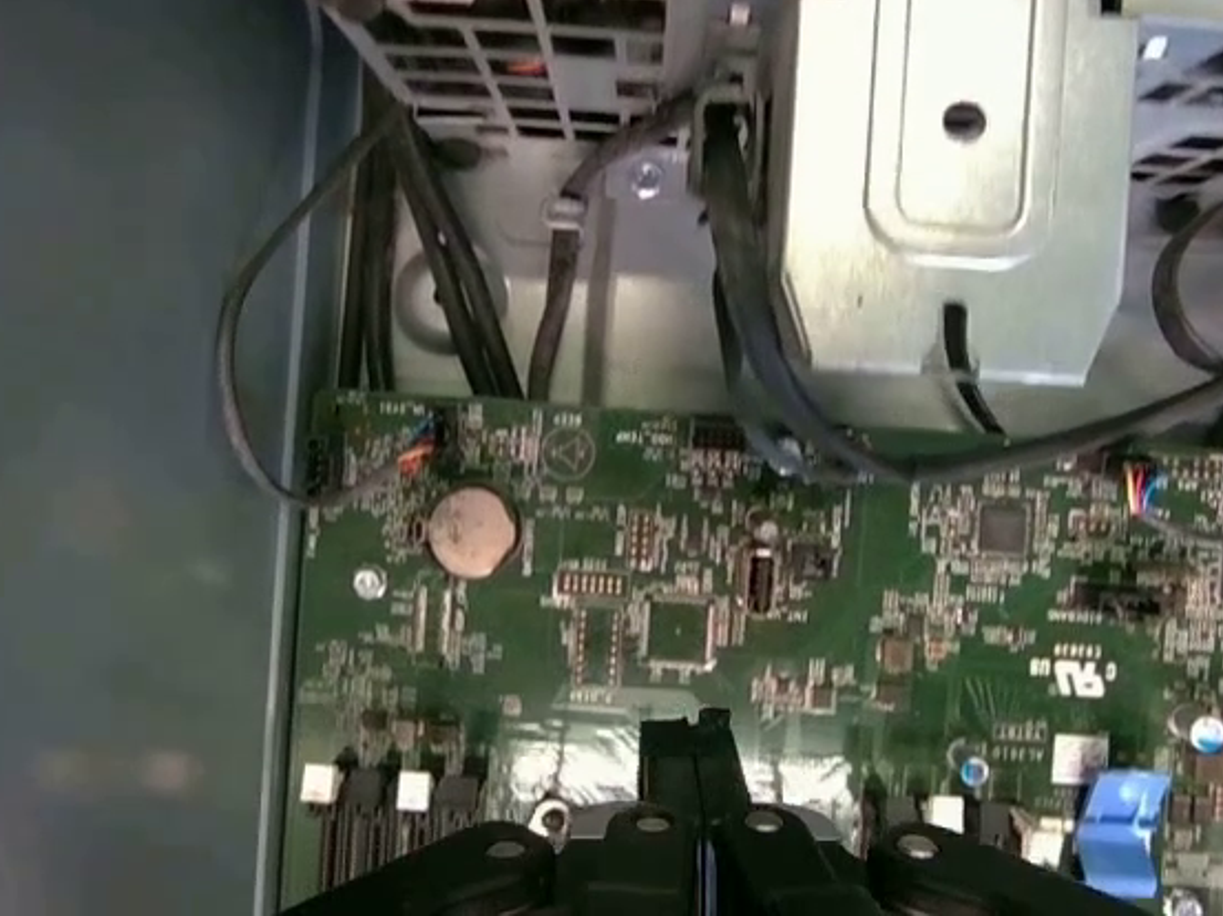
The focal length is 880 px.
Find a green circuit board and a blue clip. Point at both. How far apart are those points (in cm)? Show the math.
Green circuit board: pixel (890, 638), depth ≈ 20.2 cm
Blue clip: pixel (1120, 817), depth ≈ 20.0 cm
Gap in the image plane ≈ 6.7 cm
Depth gap = 20.2 - 20.0 = 0.2 cm
Straight-line distance = √(gap in the image plane² + depth gap²) = √(6.7² + 0.2²) = 6.7 cm
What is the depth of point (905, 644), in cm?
20.1
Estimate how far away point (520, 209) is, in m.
0.221
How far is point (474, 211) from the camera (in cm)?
22.1
